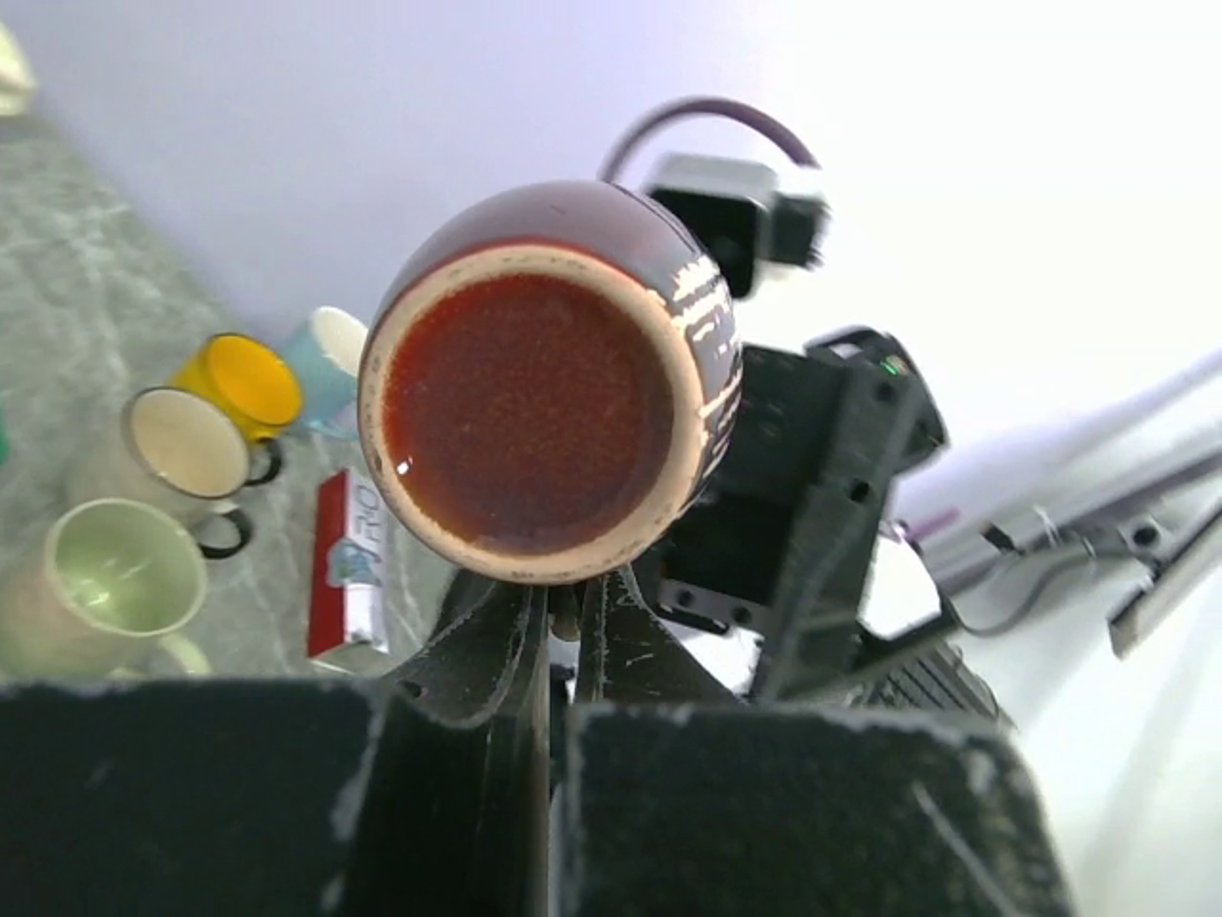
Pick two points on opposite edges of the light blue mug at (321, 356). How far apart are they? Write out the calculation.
True span ≈ 11.5 cm
Edge pixels: (313, 429), (327, 306)
Span in pixels = √((327 - 313)² + (429 - 306)²) = 124 px
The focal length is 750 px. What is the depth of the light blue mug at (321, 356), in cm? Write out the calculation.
Distance = focal length · true span / span in pixels = 750 · 11.5 / 124 = 69.6 cm
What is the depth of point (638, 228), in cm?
9.7
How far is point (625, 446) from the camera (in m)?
0.094
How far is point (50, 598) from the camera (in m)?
0.389
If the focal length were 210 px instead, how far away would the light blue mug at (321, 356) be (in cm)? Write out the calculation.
Distance = focal length · true span / span in pixels = 210 · 11.5 / 124 = 19.5 cm
